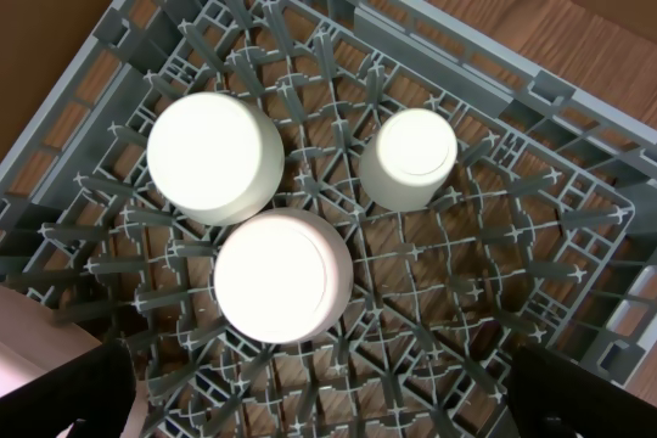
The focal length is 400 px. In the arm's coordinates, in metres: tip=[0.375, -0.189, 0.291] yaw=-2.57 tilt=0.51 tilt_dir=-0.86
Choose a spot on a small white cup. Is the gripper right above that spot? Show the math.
Small white cup: pixel (214, 140)
Spot straight below the gripper: (342, 284)
Gap right in the image ≈ -0.103 m
Gap up in the image ≈ 0.115 m
Image right, in the arm's axes = (cos(yaw), sin(yaw)) = (cos(-2.57), sin(-2.57)) = (-0.841, -0.541)
Image up, in the arm's axes = (-sin(yaw), cos(yaw)) = (0.541, -0.841)
Move = gap right × image right + gap up × image up = -0.103 × (-0.841, -0.541) + 0.115 × (0.541, -0.841) = (0.149, -0.041) m
New position = tip + move = (0.375, -0.189) + (0.149, -0.041) = (0.524, -0.230) m
Length of the move = √(0.149² + (-0.041)²) = 0.155 m
Lined up (within 0.02 m)? 0.155 ≥ 0.02, so no
